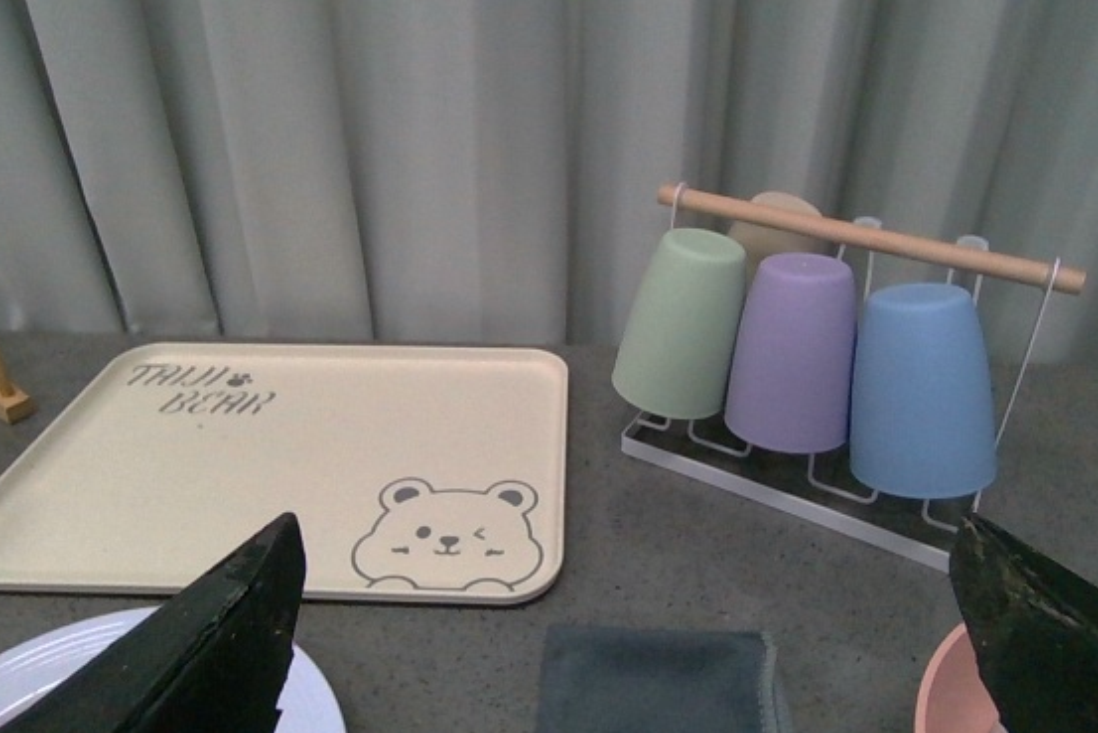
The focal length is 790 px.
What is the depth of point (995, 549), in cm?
9.1
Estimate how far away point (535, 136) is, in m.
0.629
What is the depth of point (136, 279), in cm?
69.1
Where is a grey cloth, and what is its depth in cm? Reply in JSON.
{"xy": [662, 726], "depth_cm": 37.9}
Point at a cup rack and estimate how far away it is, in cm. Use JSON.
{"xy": [817, 487], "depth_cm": 52.9}
